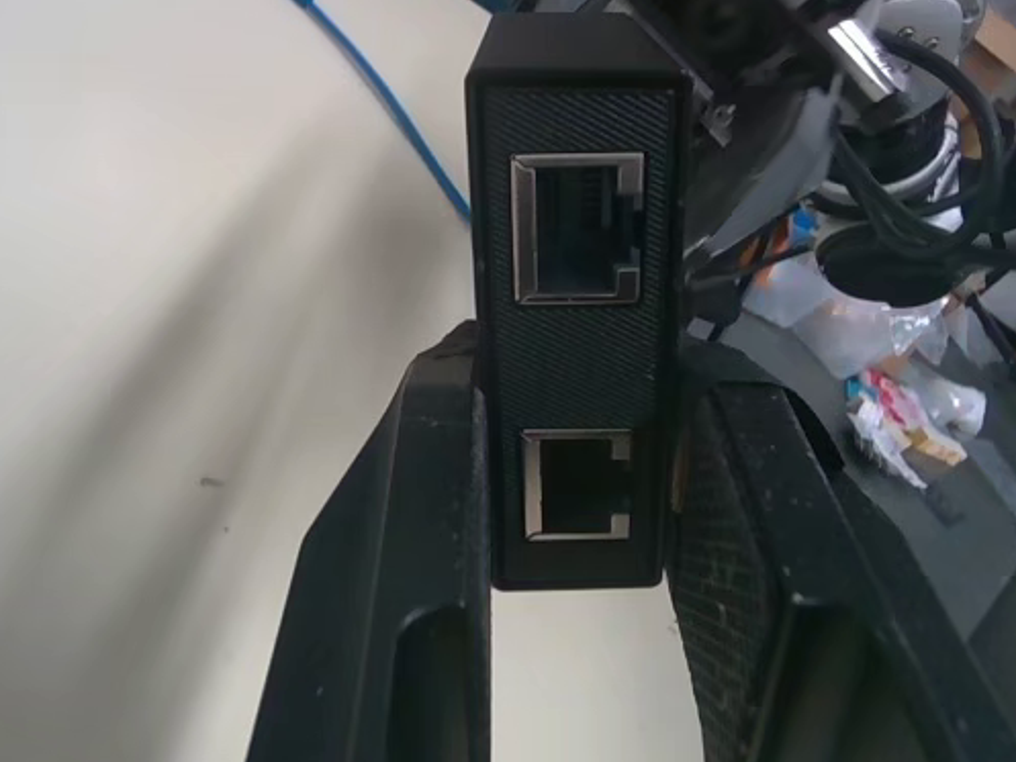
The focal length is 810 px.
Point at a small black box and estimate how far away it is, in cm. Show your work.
Pixel: (577, 103)
Opposite edges: (477, 301), (677, 301)
Span in pixels = 677 - 477 = 200 px
True span ≈ 2.0 cm
Distance = focal length × true span / span in pixels = 810 × 2.0 / 200 = 8.1 cm
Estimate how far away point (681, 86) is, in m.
0.08
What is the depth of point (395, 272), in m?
0.32
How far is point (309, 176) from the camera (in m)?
0.33
